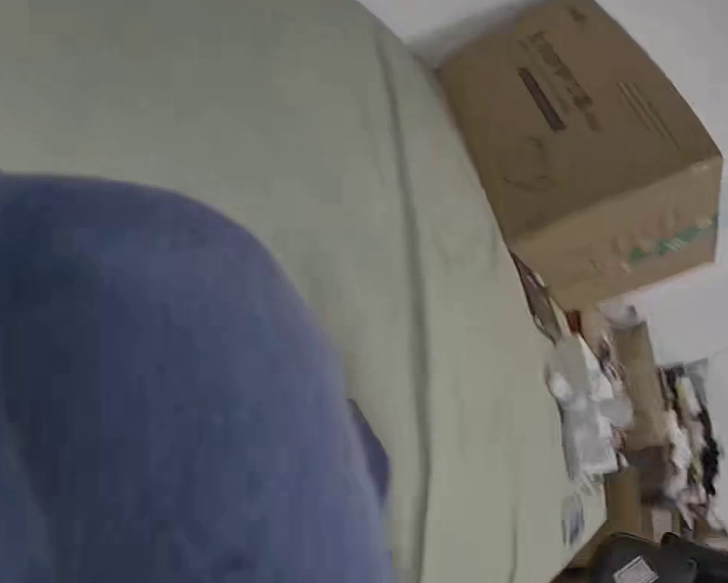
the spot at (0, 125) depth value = 6.4 in.
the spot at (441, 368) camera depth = 16.1 in.
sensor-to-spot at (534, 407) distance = 25.3 in.
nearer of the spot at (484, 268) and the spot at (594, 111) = The spot at (484, 268).
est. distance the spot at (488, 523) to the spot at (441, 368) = 6.6 in.
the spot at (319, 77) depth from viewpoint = 18.7 in.
